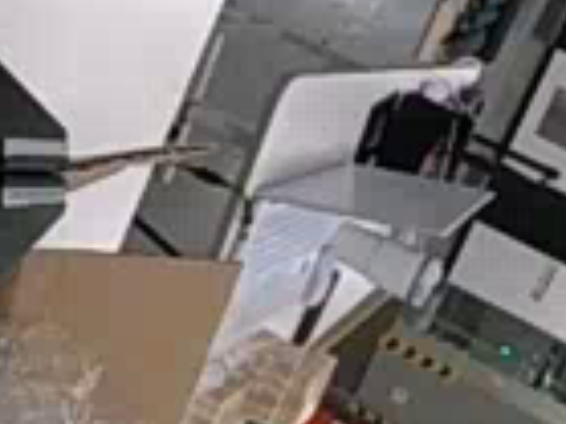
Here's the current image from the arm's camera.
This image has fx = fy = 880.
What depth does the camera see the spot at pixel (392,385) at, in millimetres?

It's about 8534mm away.

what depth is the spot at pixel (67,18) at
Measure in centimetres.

The camera is 42.0cm from the spot at pixel (67,18).

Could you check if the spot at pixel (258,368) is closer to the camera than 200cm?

yes

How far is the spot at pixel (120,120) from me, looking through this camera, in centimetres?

Depth: 50.4cm.

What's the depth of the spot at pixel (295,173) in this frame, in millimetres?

It's roughly 1176mm from the lens.

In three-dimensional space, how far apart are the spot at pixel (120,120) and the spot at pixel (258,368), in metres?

That's roughly 0.845m.

